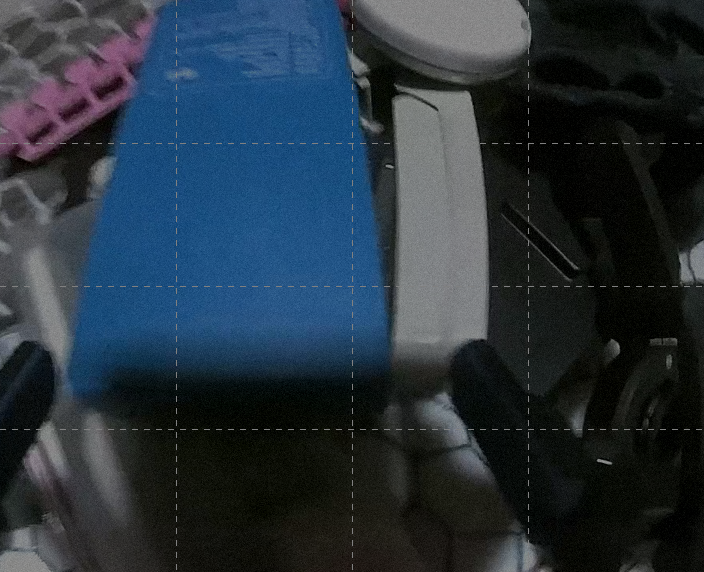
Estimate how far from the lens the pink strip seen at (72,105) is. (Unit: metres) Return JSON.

{"estimate_m": 0.192}

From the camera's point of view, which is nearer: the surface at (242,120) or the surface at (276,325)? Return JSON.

{"estimate": "surface at (276,325)"}

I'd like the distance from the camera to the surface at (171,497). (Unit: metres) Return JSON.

{"estimate_m": 0.116}

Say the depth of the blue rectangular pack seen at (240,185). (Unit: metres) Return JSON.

{"estimate_m": 0.124}

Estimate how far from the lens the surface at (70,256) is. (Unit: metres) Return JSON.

{"estimate_m": 0.143}

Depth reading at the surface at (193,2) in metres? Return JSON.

{"estimate_m": 0.167}

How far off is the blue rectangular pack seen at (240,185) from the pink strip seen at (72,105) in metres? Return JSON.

{"estimate_m": 0.132}

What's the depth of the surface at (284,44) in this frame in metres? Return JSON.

{"estimate_m": 0.153}

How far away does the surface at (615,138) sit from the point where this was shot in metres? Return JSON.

{"estimate_m": 0.139}

